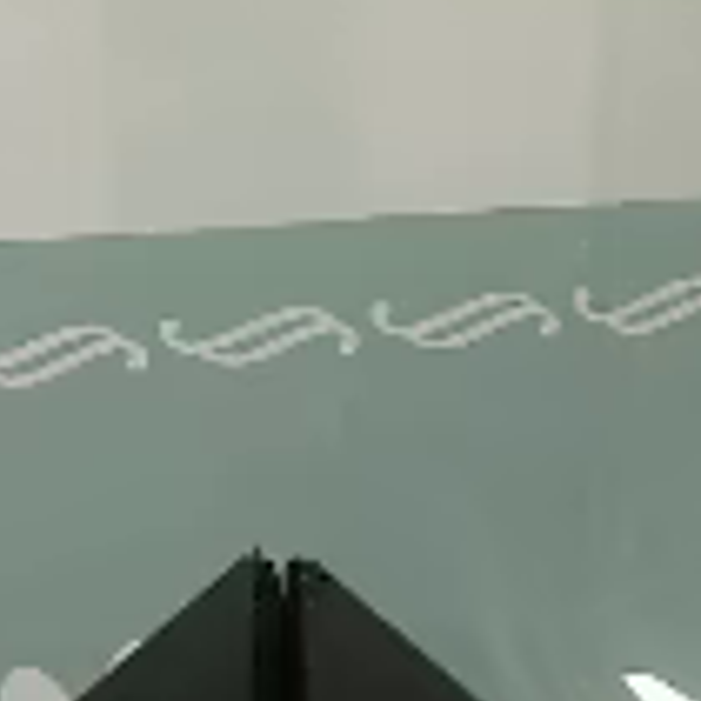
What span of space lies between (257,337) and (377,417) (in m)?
0.026

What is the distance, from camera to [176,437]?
26.2 centimetres

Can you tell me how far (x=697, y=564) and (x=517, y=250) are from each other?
72mm

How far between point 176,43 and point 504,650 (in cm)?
12.4

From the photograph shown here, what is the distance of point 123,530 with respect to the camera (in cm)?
26.4

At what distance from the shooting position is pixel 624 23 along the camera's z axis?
25.8 centimetres

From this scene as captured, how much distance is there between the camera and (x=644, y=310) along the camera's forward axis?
27.5cm

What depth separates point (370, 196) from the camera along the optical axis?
0.842 ft

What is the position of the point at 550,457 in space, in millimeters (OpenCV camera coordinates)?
(35, 19, 280)

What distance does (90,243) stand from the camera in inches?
9.77

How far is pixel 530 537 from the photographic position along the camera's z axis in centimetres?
28.4

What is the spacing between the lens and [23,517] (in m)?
0.259

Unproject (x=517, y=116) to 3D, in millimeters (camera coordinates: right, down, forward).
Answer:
(27, -37, 259)

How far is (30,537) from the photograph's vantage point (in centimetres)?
26.1

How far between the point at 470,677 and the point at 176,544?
0.061 meters

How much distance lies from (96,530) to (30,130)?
0.220 ft

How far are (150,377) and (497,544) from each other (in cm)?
7.0

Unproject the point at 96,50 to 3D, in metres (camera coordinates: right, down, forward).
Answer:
(-0.038, -0.045, 0.239)
